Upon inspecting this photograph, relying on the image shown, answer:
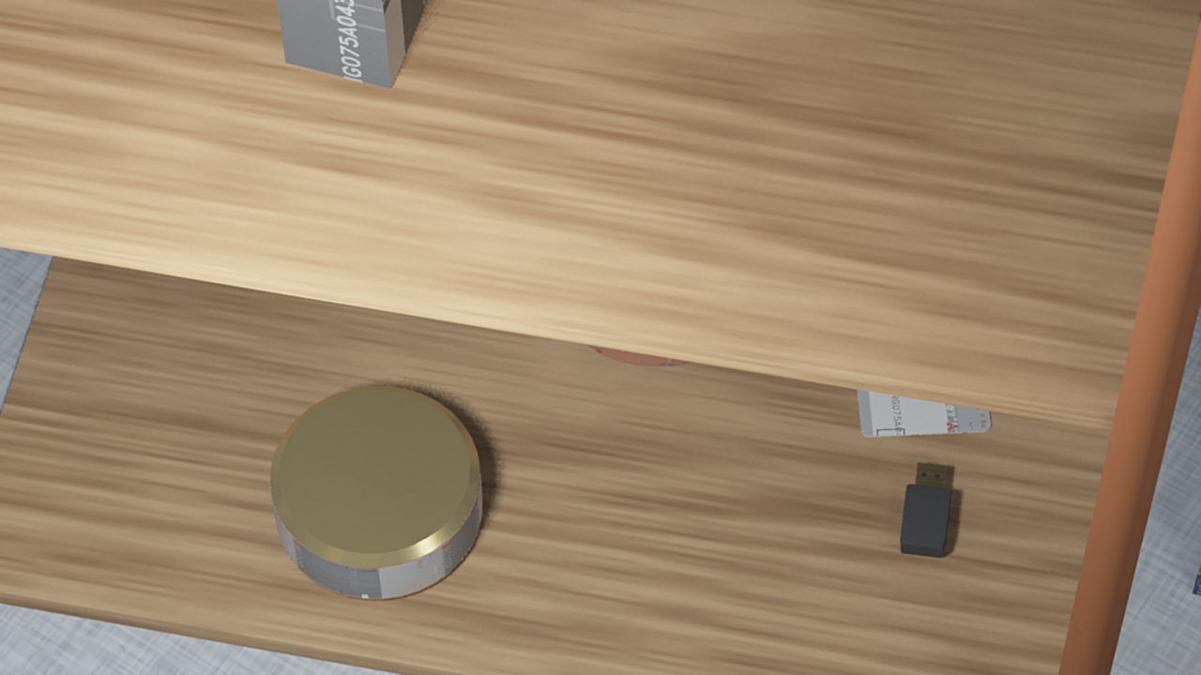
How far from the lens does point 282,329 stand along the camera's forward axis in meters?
1.542

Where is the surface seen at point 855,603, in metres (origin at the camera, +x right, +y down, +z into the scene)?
(0.103, 0.108, 1.469)

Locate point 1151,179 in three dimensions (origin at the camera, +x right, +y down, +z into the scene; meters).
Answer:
(0.189, -0.054, 1.246)

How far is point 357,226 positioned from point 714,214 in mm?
122

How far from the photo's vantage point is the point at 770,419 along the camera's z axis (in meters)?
1.516

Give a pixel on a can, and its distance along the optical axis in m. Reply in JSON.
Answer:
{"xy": [376, 492], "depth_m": 1.458}

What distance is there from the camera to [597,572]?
1.478m

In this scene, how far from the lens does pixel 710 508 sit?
4.900 feet

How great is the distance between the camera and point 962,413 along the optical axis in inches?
59.68

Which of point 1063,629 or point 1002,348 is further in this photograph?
point 1063,629

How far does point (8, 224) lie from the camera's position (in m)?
1.239

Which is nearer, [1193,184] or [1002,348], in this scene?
[1193,184]

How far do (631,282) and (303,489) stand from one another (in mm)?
280

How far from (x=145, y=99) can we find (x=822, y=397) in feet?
1.227

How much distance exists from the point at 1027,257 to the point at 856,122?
8.0cm

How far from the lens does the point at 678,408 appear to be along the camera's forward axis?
59.82 inches

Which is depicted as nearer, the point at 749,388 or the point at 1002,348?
the point at 1002,348

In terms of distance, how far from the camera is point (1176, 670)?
146.4cm
